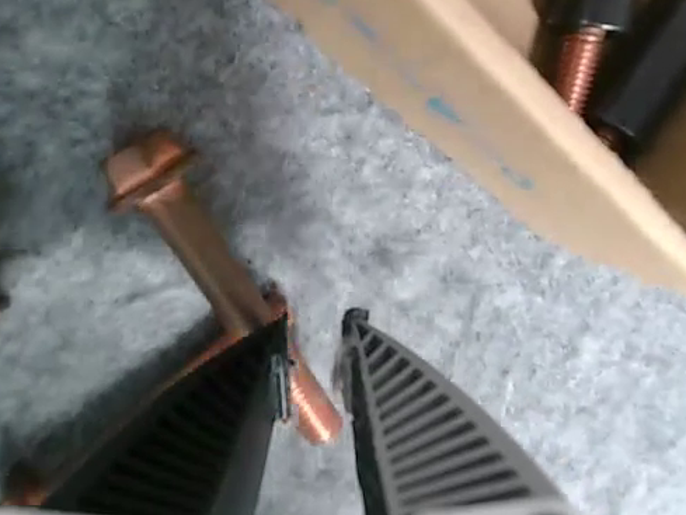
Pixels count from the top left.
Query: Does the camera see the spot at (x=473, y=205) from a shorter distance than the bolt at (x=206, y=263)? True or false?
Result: false
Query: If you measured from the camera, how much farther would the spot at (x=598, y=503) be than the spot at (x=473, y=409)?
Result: 92 mm
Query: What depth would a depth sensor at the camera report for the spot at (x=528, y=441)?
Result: 179 mm
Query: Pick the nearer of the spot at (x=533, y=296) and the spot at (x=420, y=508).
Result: the spot at (x=420, y=508)
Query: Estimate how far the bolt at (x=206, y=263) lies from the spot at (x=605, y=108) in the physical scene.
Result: 96 mm
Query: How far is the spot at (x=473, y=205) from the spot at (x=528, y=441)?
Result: 71 mm
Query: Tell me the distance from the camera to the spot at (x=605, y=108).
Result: 147 mm
